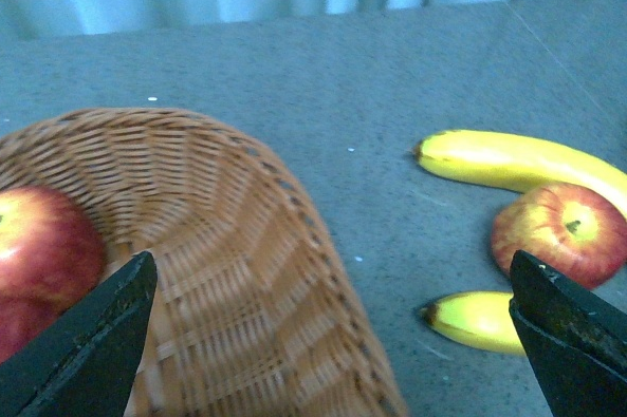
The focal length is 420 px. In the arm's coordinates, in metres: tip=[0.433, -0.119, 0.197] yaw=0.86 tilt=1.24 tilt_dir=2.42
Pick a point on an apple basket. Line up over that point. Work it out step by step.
Apple basket: pixel (259, 332)
Spot straight below the gripper: (293, 404)
Offset right in the picture ≈ -0.019 m
Offset up in the picture ≈ 0.039 m
Picture right, in the arm's axes = (cos(yaw), sin(yaw)) = (cos(0.86), sin(0.86)) = (0.652, 0.758)
Picture up, in the arm's axes = (-sin(yaw), cos(yaw)) = (-0.758, 0.652)
Move = offset right * picture right + offset up * picture up = -0.019 * (0.652, 0.758) + 0.039 * (-0.758, 0.652) = (-0.042, 0.011) m
Goal = tip + move = (0.433, -0.119) + (-0.042, 0.011) = (0.391, -0.108) m
Length of the move = sqrt((-0.042)^2 + 0.011^2) = 0.043 m
Already lined up (within 0.02 m)? 0.043 >= 0.02, so no
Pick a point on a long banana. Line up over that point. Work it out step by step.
Long banana: pixel (515, 163)
Spot straight below the gripper: (293, 404)
Offset right in the picture ≈ 0.163 m
Offset up in the picture ≈ 0.155 m
Picture right, in the arm's axes = (cos(yaw), sin(yaw)) = (cos(0.86), sin(0.86)) = (0.652, 0.758)
Picture up, in the arm's axes = (-sin(yaw), cos(yaw)) = (-0.758, 0.652)
Move = offset right * picture right + offset up * picture up = 0.163 * (0.652, 0.758) + 0.155 * (-0.758, 0.652) = (-0.011, 0.225) m
Goal = tip + move = (0.433, -0.119) + (-0.011, 0.225) = (0.422, 0.106) m
Length of the move = sqrt((-0.011)^2 + 0.225^2) = 0.225 m
Already lined up (within 0.02 m)? 0.225 >= 0.02, so no
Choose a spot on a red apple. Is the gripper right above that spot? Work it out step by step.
Red apple: pixel (29, 243)
Spot straight below the gripper: (293, 404)
Offset right in the picture ≈ -0.134 m
Offset up in the picture ≈ 0.058 m
Picture right, in the arm's axes = (cos(yaw), sin(yaw)) = (cos(0.86), sin(0.86)) = (0.652, 0.758)
Picture up, in the arm's axes = (-sin(yaw), cos(yaw)) = (-0.758, 0.652)
Move = offset right * picture right + offset up * picture up = -0.134 * (0.652, 0.758) + 0.058 * (-0.758, 0.652) = (-0.131, -0.064) m
Goal = tip + move = (0.433, -0.119) + (-0.131, -0.064) = (0.302, -0.183) m
Length of the move = sqrt((-0.131)^2 + (-0.064)^2) = 0.146 m
Lined up (within 0.02 m)? 0.146 >= 0.02, so no
